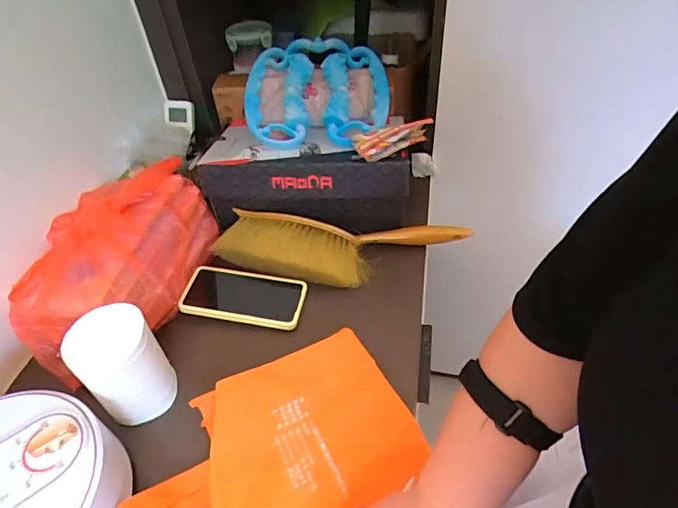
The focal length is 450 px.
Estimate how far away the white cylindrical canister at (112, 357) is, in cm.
50.8
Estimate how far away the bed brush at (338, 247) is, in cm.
68.4
